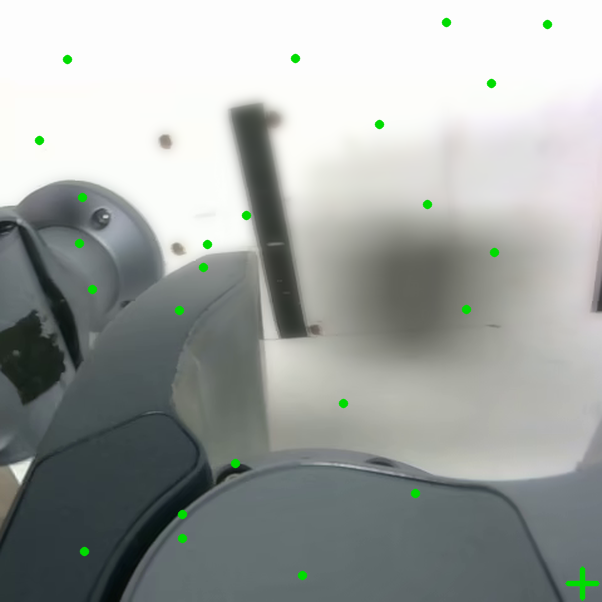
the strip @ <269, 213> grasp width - 2.0 centimeters
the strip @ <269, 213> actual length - 14.9 centimeters
